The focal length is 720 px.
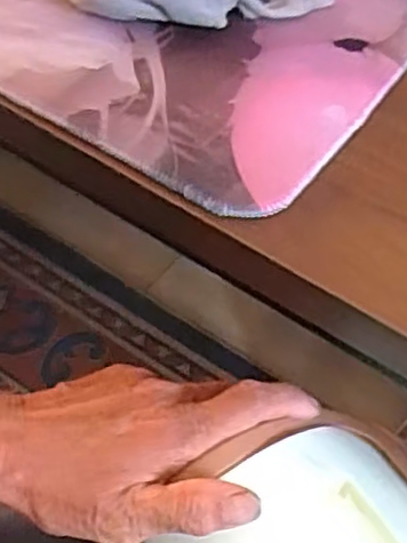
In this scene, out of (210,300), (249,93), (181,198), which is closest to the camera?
(181,198)

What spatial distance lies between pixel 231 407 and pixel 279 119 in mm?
147

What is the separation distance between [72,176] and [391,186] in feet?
0.53

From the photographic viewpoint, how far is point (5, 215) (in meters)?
1.36

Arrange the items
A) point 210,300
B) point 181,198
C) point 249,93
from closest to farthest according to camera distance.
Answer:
point 181,198
point 249,93
point 210,300

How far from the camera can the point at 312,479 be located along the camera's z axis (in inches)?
13.99

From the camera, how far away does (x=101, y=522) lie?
32.0cm

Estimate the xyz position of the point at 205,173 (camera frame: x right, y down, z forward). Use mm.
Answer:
(0, -46, 345)

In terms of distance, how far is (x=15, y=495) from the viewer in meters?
0.33

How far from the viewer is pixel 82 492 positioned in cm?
32.2

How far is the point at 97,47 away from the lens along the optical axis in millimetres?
403

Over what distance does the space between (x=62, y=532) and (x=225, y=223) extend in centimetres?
16.3

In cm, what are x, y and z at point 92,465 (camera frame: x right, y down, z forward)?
(-5.2, 9.1, 32.7)

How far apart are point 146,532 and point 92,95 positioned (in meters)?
0.22

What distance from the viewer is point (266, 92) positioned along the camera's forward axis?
15.39 inches

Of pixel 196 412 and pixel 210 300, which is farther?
pixel 210 300

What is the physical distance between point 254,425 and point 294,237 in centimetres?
9.6

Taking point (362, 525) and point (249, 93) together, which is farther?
point (249, 93)

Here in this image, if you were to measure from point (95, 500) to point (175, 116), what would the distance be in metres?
0.19

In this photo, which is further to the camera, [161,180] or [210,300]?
[210,300]

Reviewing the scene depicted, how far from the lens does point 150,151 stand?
35.6 centimetres

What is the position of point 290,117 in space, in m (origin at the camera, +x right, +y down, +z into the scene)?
(0.044, -0.077, 0.376)

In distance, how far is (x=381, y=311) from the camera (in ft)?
1.01
